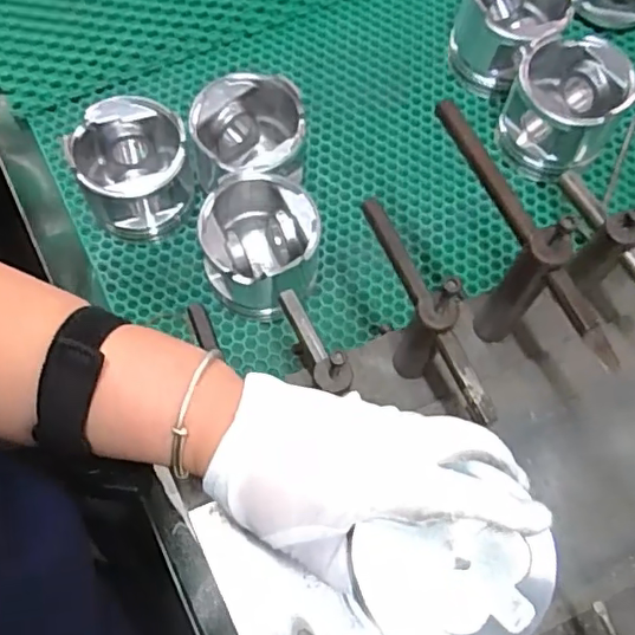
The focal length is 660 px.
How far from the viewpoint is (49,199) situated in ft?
2.051

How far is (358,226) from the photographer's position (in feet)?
2.046

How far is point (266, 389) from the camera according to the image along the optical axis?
333 mm

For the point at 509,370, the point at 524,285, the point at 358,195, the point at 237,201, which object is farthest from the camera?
the point at 358,195

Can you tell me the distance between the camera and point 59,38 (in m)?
0.712

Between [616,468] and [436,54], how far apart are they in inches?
18.56

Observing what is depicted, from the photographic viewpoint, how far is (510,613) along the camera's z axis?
28.9 cm

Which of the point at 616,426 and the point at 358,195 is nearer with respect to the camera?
the point at 616,426

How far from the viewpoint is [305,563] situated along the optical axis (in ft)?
1.033

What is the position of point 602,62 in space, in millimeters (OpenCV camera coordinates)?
(245, -216, 626)

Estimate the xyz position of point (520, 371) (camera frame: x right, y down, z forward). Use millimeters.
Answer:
(132, 38, 438)

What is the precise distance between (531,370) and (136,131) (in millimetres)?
381

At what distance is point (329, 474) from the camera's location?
29.7 cm

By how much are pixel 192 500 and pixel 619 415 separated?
10.82 inches

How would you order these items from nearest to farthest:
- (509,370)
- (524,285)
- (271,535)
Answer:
(271,535) → (524,285) → (509,370)

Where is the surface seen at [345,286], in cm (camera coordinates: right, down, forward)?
(2.4, -2.4, 59.8)

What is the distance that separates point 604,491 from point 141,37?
0.611 m

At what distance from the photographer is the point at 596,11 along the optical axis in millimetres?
720

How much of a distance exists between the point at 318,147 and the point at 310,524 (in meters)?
0.448

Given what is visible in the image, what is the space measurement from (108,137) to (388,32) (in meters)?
0.325

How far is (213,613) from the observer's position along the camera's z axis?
474 millimetres

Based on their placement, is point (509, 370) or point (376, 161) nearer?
point (509, 370)

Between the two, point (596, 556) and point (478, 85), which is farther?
point (478, 85)
